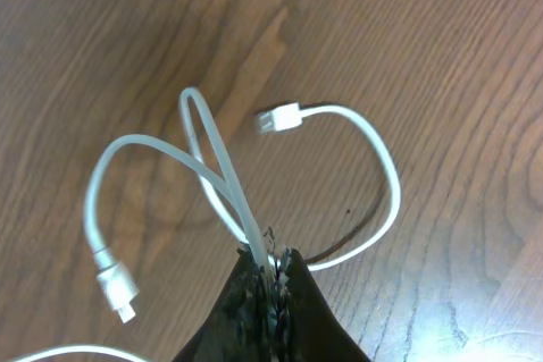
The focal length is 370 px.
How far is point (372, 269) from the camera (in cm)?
21.6
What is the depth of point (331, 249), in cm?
22.0
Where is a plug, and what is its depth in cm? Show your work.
Position in the image: (119, 287)
Edge pixels: (108, 267), (133, 315)
Apparent size = √((133 − 108)² + (315 − 267)²) = 54 px
Real size ≈ 3.4 cm
Depth = focal length × real size / apparent size = 370 × 3.4 / 54 = 23.3 cm
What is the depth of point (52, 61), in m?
0.251
